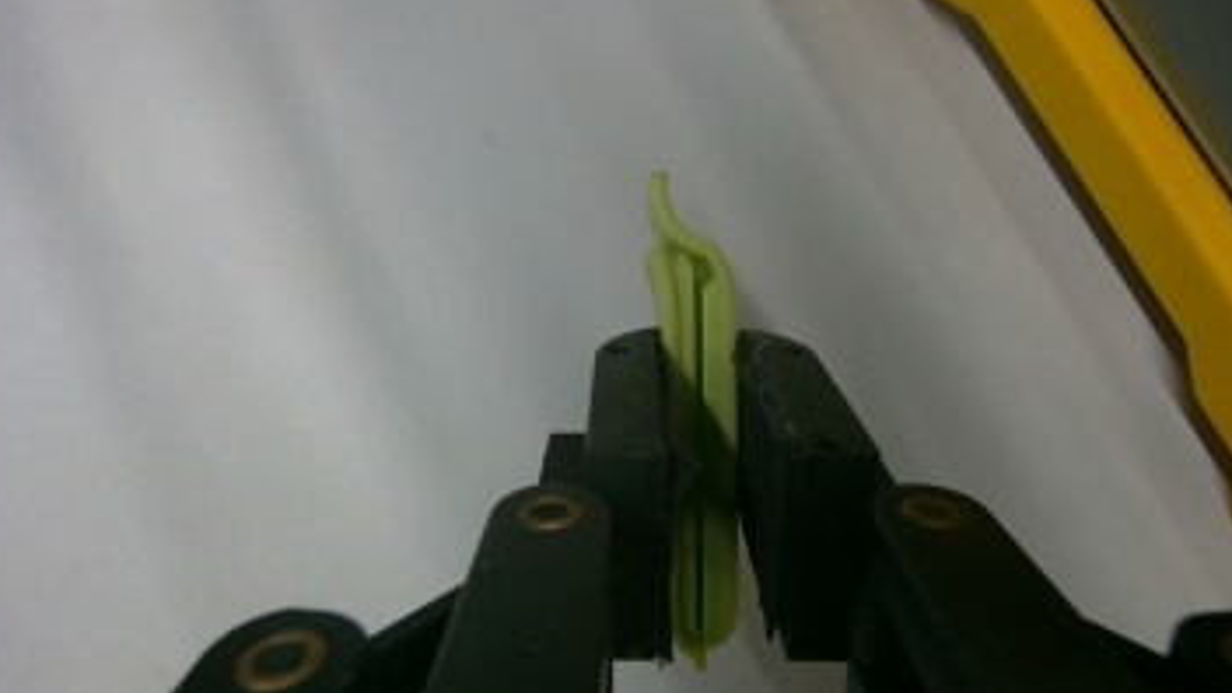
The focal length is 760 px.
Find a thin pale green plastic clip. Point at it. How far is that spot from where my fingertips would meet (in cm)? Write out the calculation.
Where the fingertips would meet: at (696, 393), depth ≈ 11.2 cm
Thin pale green plastic clip: at (684, 264), depth ≈ 8.7 cm
Forward = object depth − fingertip depth = 8.7 − 11.2 = -2.5 cm
Right of the fingertips ≈ -0.3 cm
Down from the fingertips ≈ -1.6 cm
Total distance = √(forward² + right² + down²) = √((-2.5)² + (-0.3)² + (-1.6)²) = 3.0 cm
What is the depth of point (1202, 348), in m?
0.137
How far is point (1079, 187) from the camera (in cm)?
15.9
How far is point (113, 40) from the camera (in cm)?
15.6
